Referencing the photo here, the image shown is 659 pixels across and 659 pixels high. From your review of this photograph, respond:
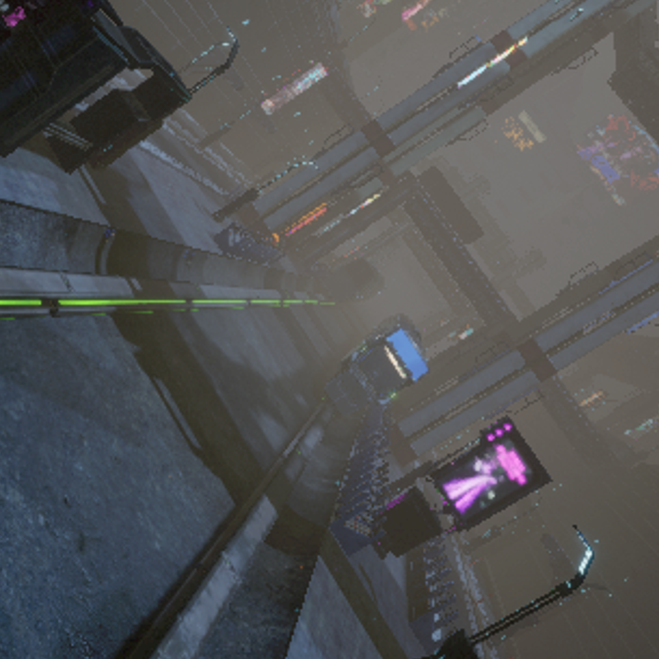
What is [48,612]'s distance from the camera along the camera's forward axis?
9778mm

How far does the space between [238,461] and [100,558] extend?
29.3 ft

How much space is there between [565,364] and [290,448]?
2066 cm

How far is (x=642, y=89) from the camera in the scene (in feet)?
170

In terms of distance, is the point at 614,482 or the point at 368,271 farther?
the point at 368,271

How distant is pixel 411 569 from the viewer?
27.0 meters

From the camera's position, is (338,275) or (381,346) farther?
(338,275)

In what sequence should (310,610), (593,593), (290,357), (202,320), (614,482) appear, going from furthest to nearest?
(614,482)
(593,593)
(290,357)
(202,320)
(310,610)

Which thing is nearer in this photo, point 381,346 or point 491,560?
point 381,346

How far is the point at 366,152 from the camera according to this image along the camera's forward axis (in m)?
40.9

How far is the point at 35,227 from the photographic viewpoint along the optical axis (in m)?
14.4

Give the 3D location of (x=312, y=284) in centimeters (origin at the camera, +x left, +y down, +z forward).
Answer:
(199, -451, 6429)

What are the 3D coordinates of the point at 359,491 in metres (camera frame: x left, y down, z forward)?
(-0.76, 4.97, 23.28)

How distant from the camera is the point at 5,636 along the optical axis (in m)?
8.82

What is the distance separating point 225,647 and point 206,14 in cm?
3577

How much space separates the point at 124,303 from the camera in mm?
18289

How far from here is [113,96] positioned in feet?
55.0

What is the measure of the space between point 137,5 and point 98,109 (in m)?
20.9

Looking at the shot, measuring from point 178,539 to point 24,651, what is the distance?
5.51 m

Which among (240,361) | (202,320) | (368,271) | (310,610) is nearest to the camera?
(310,610)

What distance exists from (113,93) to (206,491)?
10.2 metres

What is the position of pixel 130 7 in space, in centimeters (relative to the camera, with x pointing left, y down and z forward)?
(1061, -1709, 3366)

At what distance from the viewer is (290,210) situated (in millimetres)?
41469
